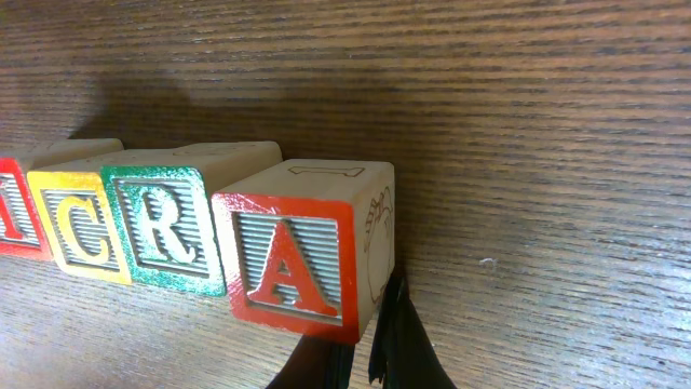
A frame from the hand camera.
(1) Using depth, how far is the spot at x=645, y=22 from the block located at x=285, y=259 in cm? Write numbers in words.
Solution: eight centimetres
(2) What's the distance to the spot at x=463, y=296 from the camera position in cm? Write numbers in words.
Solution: nine centimetres
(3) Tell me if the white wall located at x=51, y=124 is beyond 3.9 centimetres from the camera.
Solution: not in the image
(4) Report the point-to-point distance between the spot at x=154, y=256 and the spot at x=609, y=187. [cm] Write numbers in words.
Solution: ten centimetres
